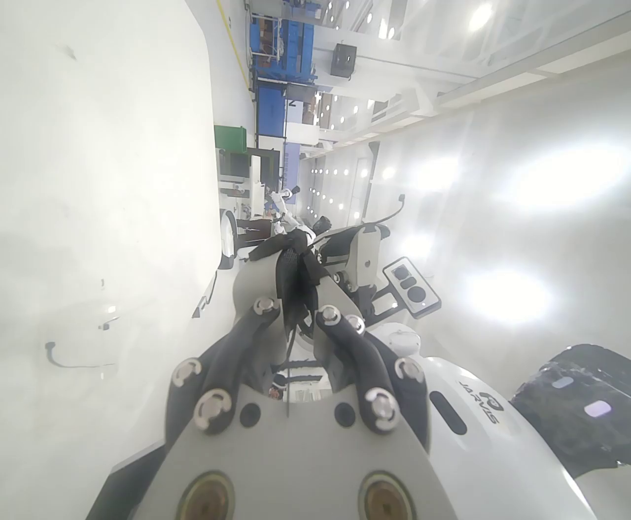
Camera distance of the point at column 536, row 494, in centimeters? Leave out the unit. 28.8
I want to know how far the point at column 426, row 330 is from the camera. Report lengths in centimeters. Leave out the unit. 466.0
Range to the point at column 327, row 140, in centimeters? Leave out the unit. 621.9
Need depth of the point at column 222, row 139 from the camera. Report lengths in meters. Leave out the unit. 2.128
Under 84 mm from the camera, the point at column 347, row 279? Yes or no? no
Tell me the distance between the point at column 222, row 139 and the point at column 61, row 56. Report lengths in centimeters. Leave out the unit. 226.2
